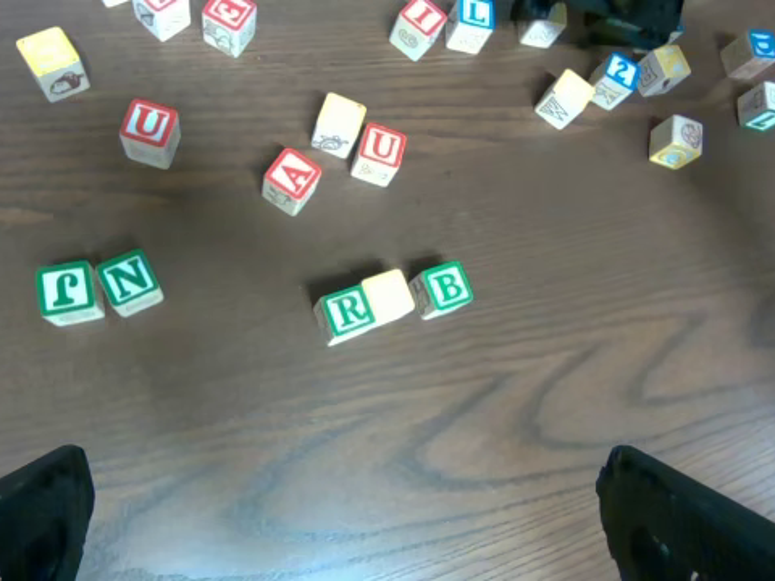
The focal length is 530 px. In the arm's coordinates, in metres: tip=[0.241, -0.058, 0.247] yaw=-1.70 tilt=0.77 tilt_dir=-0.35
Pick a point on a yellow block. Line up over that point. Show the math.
Yellow block: pixel (49, 50)
Going straight down, the gripper lands at: (252, 454)
Offset right in the picture ≈ -0.151 m
Offset up in the picture ≈ 0.252 m
Picture right, in the arm's axes = (cos(yaw), sin(yaw)) = (cos(-1.70), sin(-1.70)) = (-0.129, -0.992)
Picture up, in the arm's axes = (-sin(yaw), cos(yaw)) = (0.992, -0.129)
Move = offset right × picture right + offset up × picture up = -0.151 × (-0.129, -0.992) + 0.252 × (0.992, -0.129) = (0.269, 0.117) m
New position = tip + move = (0.241, -0.058) + (0.269, 0.117) = (0.510, 0.059) m
Length of the move = √(0.269² + 0.117²) = 0.293 m
Already lined up (within 0.02 m)? 0.293 ≥ 0.02, so no
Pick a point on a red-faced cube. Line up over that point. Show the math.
Red-faced cube: pixel (149, 134)
Going straight down, the gripper lands at: (252, 454)
Offset right in the picture ≈ -0.081 m
Offset up in the picture ≈ 0.198 m
Picture right, in the arm's axes = (cos(yaw), sin(yaw)) = (cos(-1.70), sin(-1.70)) = (-0.129, -0.992)
Picture up, in the arm's axes = (-sin(yaw), cos(yaw)) = (0.992, -0.129)
Move = offset right × picture right + offset up × picture up = -0.081 × (-0.129, -0.992) + 0.198 × (0.992, -0.129) = (0.207, 0.055) m
New position = tip + move = (0.241, -0.058) + (0.207, 0.055) = (0.448, -0.003) m
Length of the move = √(0.207² + 0.055²) = 0.214 m
Already lined up (within 0.02 m)? 0.214 ≥ 0.02, so no
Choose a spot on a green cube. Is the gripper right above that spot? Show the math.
Green cube: pixel (131, 284)
Going straight down, the gripper lands at: (252, 454)
Offset right in the picture ≈ -0.080 m
Offset up in the picture ≈ 0.097 m
Picture right, in the arm's axes = (cos(yaw), sin(yaw)) = (cos(-1.70), sin(-1.70)) = (-0.129, -0.992)
Picture up, in the arm's axes = (-sin(yaw), cos(yaw)) = (0.992, -0.129)
Move = offset right × picture right + offset up × picture up = -0.080 × (-0.129, -0.992) + 0.097 × (0.992, -0.129) = (0.107, 0.067) m
New position = tip + move = (0.241, -0.058) + (0.107, 0.067) = (0.348, 0.009) m
Length of the move = √(0.107² + 0.067²) = 0.126 m
Lined up (within 0.02 m)? 0.126 ≥ 0.02, so no
